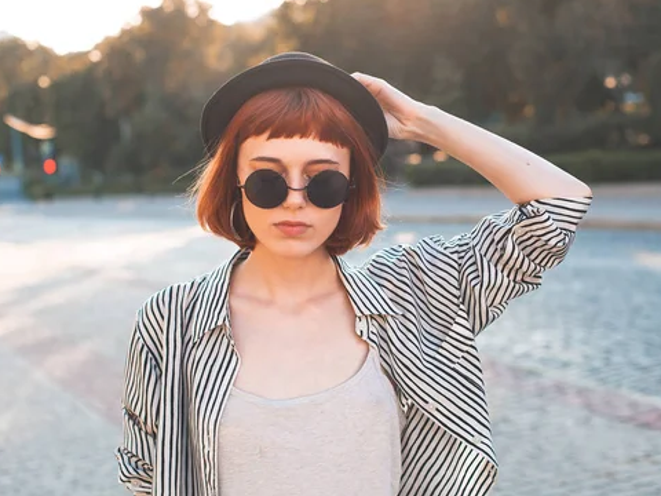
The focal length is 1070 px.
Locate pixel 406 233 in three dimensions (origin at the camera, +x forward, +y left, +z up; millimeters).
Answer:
(21628, -1540, 292)

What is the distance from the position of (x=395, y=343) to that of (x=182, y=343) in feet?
1.31

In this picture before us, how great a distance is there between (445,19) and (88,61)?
1433 inches

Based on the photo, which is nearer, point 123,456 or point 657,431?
point 123,456

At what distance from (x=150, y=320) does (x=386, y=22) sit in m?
35.9

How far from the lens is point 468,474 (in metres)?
2.08

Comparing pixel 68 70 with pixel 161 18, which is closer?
pixel 161 18

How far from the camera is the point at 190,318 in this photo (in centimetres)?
202

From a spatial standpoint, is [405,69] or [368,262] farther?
[405,69]

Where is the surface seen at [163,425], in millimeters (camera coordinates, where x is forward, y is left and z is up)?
(1979, 309, -326)

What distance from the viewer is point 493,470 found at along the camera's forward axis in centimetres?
209

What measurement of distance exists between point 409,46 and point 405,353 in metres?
35.2

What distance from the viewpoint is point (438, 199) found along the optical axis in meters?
31.0

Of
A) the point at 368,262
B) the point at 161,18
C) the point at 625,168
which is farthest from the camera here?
the point at 161,18

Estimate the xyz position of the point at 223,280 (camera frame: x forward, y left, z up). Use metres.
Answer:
(2.06, 0.21, -0.06)

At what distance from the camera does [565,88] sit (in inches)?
1168

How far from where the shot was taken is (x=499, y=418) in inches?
263

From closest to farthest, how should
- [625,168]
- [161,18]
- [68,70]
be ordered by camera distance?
1. [625,168]
2. [161,18]
3. [68,70]

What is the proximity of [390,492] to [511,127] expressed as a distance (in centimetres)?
3010

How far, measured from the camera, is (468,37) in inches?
1328

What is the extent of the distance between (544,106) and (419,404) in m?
29.0

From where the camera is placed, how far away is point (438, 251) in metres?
2.19

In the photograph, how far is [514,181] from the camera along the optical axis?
2.19 metres
